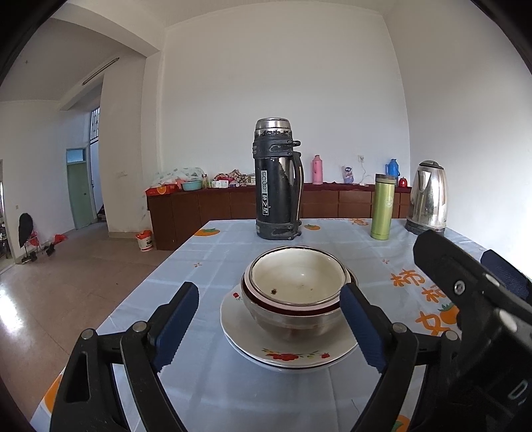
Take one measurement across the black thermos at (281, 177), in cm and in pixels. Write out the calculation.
True size ≈ 13.0 cm
Edge pixels: (255, 179), (303, 177)
Size in the image = √((303 - 255)² + (179 - 177)²) = 48 px
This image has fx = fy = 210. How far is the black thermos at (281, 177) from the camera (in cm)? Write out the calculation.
Depth = focal length × true size / size in the image = 210 × 13.0 / 48 = 56.9 cm
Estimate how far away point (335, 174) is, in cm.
246.8
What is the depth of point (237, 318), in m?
0.22
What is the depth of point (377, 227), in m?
0.53
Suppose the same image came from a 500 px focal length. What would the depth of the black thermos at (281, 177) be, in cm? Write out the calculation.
Depth = focal length × true size / size in the image = 500 × 13.0 / 48 = 135.4 cm
